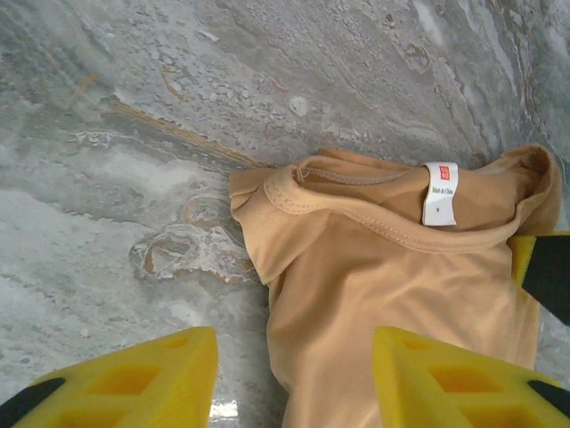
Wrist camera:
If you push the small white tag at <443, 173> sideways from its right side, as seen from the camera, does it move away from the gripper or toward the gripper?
toward the gripper

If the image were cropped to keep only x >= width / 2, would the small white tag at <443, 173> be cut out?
no

